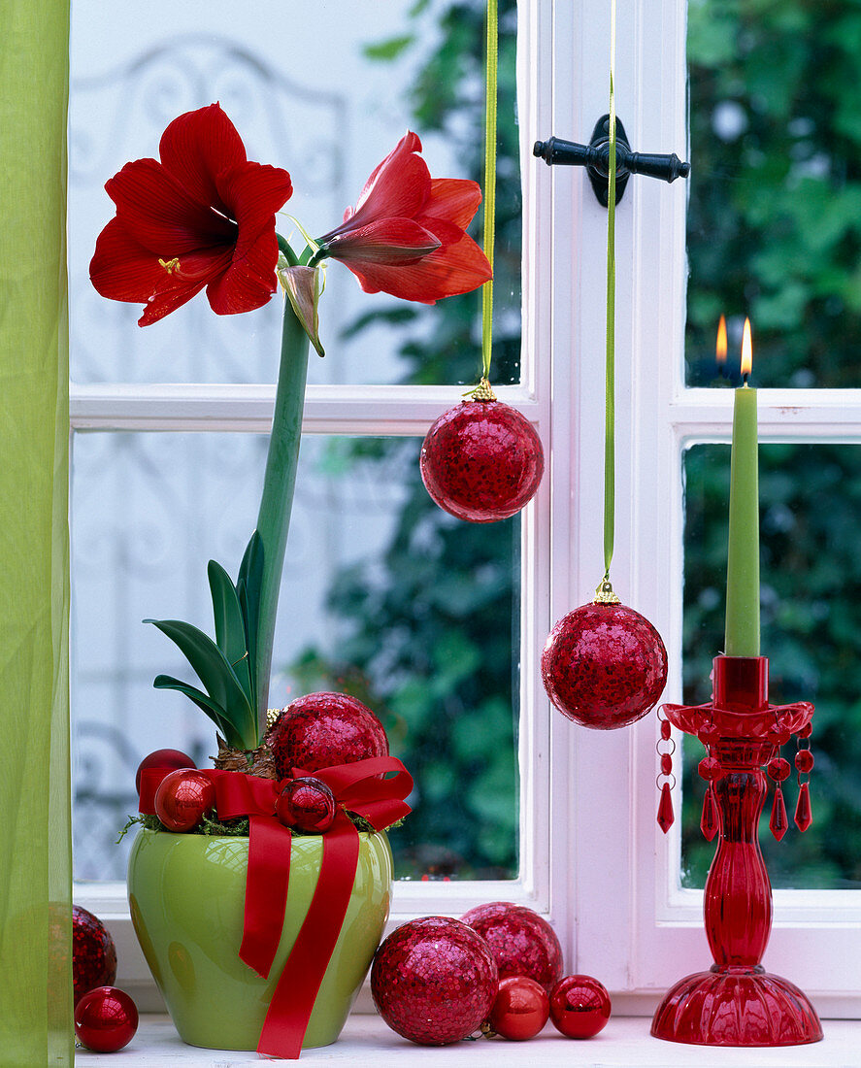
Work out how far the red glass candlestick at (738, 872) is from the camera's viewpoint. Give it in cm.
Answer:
Approximately 123.5 centimetres.
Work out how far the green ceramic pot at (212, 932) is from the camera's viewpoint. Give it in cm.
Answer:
Approximately 114.4 centimetres.
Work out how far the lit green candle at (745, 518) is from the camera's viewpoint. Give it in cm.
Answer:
Approximately 122.9 centimetres.
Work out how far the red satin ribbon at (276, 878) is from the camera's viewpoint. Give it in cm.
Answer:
Approximately 114.0 centimetres.
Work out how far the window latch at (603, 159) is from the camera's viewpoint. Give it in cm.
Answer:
Approximately 131.2 centimetres.
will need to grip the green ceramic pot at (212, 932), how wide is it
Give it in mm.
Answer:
I'd say 152 millimetres.
